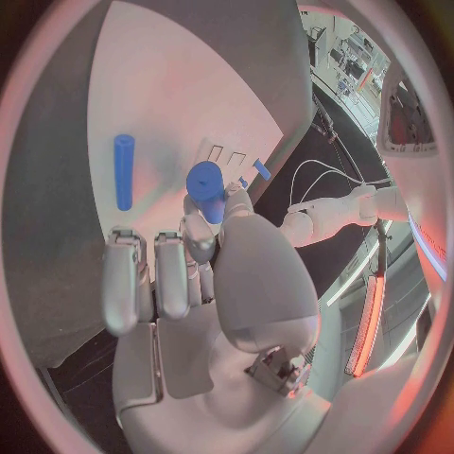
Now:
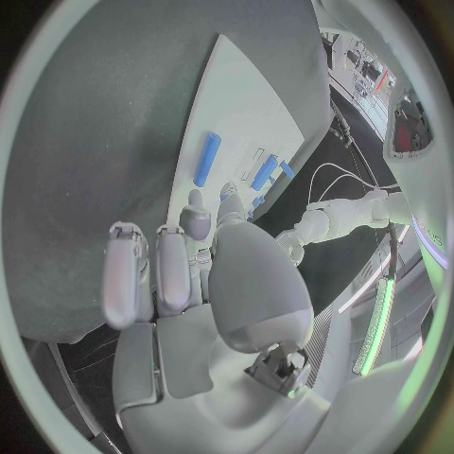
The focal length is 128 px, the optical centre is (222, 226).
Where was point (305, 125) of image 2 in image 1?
[282, 118]
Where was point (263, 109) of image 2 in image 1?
[216, 93]
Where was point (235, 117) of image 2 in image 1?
[168, 109]
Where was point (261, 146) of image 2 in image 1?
[222, 144]
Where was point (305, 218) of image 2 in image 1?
[286, 222]
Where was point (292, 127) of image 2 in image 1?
[266, 119]
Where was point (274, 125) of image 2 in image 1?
[239, 116]
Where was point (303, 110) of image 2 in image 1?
[279, 98]
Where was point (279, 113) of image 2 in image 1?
[244, 99]
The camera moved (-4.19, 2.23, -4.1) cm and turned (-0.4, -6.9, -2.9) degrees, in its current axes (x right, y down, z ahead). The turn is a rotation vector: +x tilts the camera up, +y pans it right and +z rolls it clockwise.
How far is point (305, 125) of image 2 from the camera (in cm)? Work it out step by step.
In image 1: (282, 118)
Lens distortion: too large to triangulate
Depth ≈ 24.2 cm
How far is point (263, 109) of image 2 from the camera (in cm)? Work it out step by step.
In image 1: (216, 93)
Lens distortion: too large to triangulate
Depth ≈ 13.3 cm
